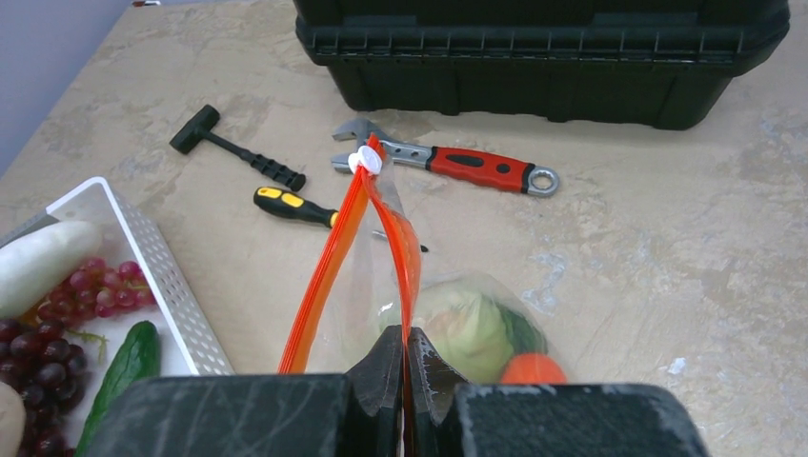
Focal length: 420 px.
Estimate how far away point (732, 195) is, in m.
0.371
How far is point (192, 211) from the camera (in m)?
0.489
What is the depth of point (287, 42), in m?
0.605
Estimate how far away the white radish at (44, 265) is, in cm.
38.4
